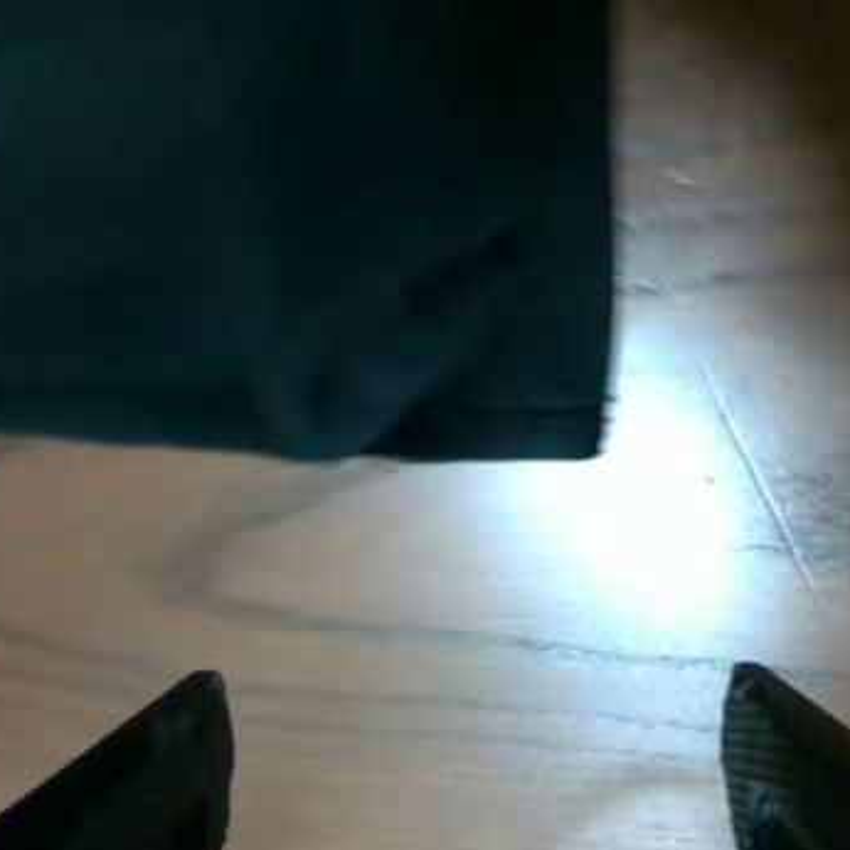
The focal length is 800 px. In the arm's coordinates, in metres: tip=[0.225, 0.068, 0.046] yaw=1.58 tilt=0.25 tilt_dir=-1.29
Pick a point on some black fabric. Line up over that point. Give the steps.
Black fabric: pixel (195, 222)
Spot straight below the gripper: (551, 477)
Error right in the image ≈ -0.064 m
Error up in the image ≈ 0.044 m
Image right, in the arm's axes = (cos(yaw), sin(yaw)) = (cos(1.58), sin(1.58)) = (-0.009, 1.000)
Image up, in the arm's axes = (-sin(yaw), cos(yaw)) = (-1.000, -0.009)
Move = error right × image right + error up × image up = -0.064 × (-0.009, 1.000) + 0.044 × (-1.000, -0.009) = (-0.043, -0.064) m
Goal = tip + move = (0.225, 0.068) + (-0.043, -0.064) = (0.182, 0.004) m
Length of the move = √((-0.043)² + (-0.064)²) = 0.077 m
Lined up already (within 0.02 m)? 0.077 ≥ 0.02, so no
